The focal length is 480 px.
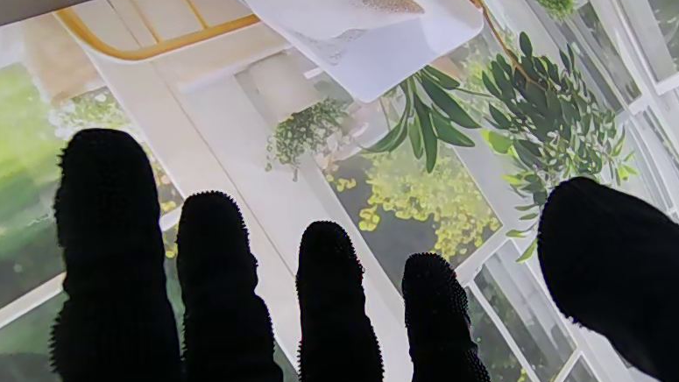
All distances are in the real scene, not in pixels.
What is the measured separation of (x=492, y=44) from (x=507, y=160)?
0.18 metres

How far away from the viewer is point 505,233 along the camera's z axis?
0.59 metres

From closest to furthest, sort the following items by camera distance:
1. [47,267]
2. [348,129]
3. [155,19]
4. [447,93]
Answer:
[47,267]
[155,19]
[348,129]
[447,93]

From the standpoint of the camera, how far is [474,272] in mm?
556

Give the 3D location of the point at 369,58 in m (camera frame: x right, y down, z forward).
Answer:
(0.035, -0.156, 0.569)

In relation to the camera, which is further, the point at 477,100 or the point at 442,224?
the point at 477,100

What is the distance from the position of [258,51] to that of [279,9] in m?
0.06

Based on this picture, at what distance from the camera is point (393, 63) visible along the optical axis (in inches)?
22.99

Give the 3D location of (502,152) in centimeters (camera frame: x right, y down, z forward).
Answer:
(21.2, -4.9, 62.8)

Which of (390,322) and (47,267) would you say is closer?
(47,267)

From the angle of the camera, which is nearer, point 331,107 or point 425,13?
point 331,107

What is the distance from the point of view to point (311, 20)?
550mm

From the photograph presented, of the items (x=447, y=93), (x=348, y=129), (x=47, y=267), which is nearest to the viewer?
(x=47, y=267)

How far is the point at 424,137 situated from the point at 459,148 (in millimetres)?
52

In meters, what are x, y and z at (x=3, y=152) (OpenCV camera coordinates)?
(-0.277, -0.032, 0.388)

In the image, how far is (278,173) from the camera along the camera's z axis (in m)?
0.48

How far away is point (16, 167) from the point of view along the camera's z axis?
1.278ft

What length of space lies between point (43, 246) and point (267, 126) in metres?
0.23

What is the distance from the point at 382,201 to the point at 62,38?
34.7 centimetres

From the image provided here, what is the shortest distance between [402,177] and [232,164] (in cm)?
19.3

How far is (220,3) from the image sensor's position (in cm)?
50.6

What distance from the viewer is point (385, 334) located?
48.9 cm

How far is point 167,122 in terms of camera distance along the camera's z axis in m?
0.45
